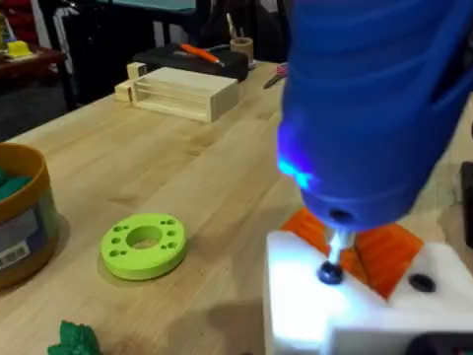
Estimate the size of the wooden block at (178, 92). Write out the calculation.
Physical size: about 21.6 cm
Endpoints: (132, 85), (236, 103)
Size in pixels = sqrt((236 - 132)^2 + (103 - 85)^2) = 106 px
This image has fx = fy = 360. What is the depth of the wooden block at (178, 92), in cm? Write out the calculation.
Depth = focal length * physical size / size in pixels = 360 * 21.6 / 106 = 73.4 cm
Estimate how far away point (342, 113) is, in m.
0.077
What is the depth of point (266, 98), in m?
0.792
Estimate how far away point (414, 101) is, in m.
0.073
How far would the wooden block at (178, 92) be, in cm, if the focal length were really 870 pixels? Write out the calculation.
Depth = focal length * physical size / size in pixels = 870 * 21.6 / 106 = 177.3 cm
